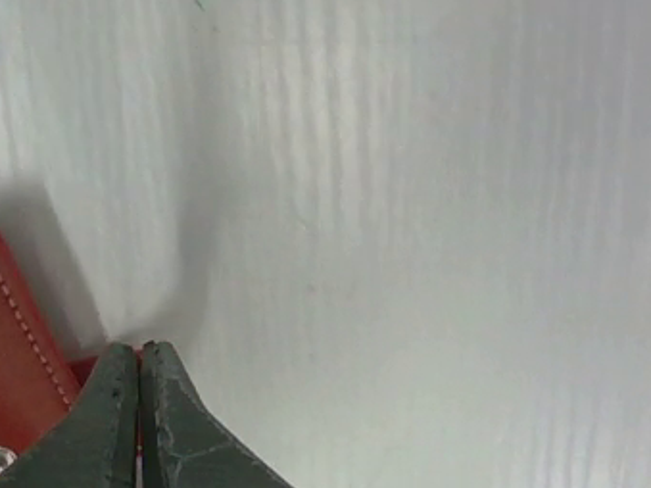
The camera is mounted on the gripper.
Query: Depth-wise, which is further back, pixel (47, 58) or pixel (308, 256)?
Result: pixel (308, 256)
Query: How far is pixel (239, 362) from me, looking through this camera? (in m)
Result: 0.194 m
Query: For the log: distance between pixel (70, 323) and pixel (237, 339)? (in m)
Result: 0.039 m
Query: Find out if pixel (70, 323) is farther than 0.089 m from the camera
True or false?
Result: true
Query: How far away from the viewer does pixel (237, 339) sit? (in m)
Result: 0.191 m
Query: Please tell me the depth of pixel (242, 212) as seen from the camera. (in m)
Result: 0.179 m
